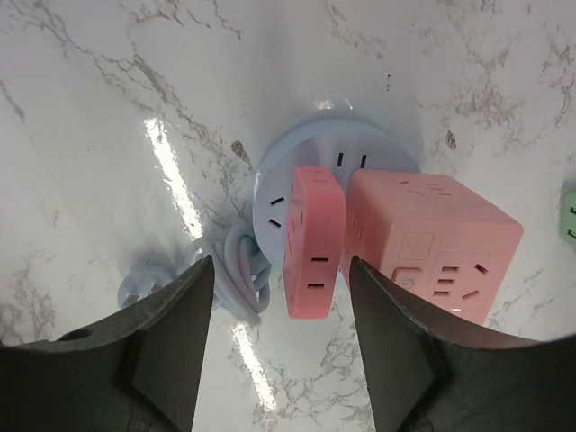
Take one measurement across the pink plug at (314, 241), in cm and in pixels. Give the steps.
True size ≈ 7.0 cm
Endpoints: (306, 317), (322, 167)
Apparent size = √((322 − 306)² + (317 − 167)²) = 151 px
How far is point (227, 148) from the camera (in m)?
0.21
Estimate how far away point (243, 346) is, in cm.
27.9
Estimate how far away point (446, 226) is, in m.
0.14
